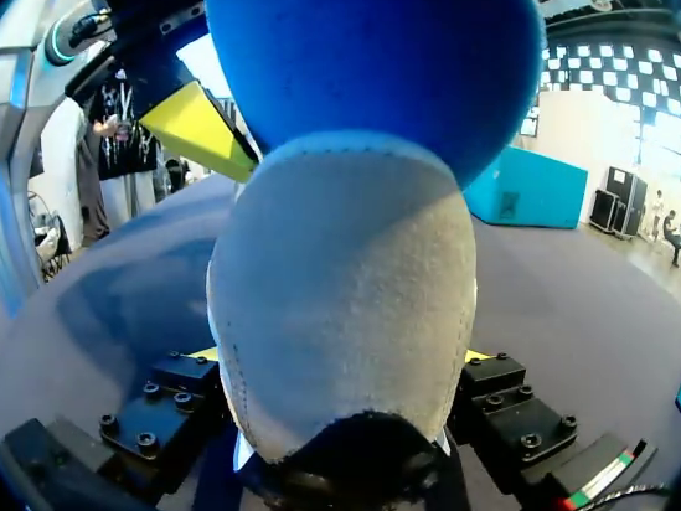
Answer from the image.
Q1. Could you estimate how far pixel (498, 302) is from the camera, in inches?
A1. Approximately 7.9in.

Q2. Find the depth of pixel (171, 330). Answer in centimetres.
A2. Approximately 15.5cm.

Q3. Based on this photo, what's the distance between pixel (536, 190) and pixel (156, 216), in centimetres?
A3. Approximately 68.9cm.

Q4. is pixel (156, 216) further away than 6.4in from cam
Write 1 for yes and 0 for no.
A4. 1

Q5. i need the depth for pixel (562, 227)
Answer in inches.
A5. Approximately 16.3in.

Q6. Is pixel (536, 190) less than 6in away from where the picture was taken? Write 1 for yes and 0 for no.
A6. 0

